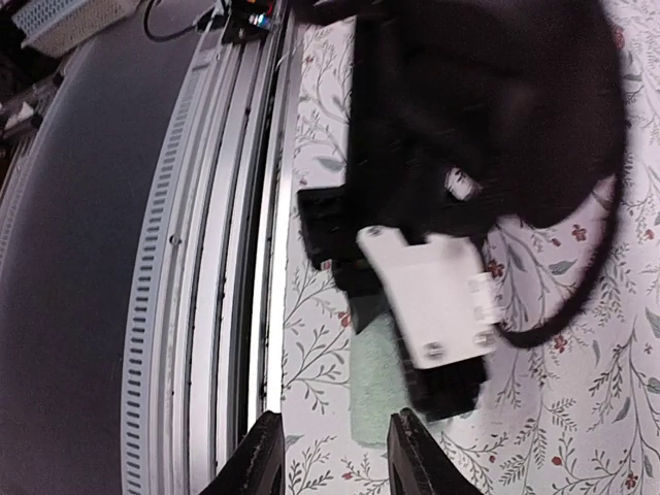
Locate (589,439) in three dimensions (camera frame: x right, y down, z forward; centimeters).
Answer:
(21.9, 16.5, 21.1)

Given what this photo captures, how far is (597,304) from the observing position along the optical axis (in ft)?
0.81

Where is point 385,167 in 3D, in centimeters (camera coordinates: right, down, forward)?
(2.4, -3.5, 15.6)

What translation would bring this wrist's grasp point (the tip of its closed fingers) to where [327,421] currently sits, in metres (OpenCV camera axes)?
(-0.005, 0.090, 0.168)

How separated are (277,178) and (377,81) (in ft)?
0.74

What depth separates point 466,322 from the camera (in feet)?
0.45

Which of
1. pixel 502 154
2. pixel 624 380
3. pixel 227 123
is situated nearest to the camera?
pixel 502 154

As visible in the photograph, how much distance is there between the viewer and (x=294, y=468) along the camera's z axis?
0.25 metres

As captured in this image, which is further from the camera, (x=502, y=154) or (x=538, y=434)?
(x=538, y=434)

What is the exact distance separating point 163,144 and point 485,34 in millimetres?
414

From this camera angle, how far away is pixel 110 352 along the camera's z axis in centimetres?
31.3

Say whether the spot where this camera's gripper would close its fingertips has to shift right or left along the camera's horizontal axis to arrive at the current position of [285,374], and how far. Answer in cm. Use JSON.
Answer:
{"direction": "left", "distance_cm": 4.0}

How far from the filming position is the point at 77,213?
0.39m

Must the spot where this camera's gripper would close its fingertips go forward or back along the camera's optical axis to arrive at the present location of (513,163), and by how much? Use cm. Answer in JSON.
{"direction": "back", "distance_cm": 1.7}

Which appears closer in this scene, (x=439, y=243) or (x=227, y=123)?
(x=439, y=243)

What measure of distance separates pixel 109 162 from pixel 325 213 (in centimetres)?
38.3

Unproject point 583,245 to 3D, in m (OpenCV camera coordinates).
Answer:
(0.232, 0.001, 0.267)

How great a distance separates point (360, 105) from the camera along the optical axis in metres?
0.15

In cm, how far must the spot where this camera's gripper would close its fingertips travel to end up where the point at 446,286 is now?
7.8

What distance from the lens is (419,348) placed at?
13.1cm

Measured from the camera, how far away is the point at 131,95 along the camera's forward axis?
45.0 cm

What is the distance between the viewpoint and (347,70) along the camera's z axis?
0.38 m

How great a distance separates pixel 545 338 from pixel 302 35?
45.6 cm

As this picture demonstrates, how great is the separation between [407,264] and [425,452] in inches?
3.60

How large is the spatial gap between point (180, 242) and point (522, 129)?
1.092 feet

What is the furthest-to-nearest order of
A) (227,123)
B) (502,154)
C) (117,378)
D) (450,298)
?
(227,123), (117,378), (450,298), (502,154)

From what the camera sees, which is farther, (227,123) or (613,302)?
(227,123)
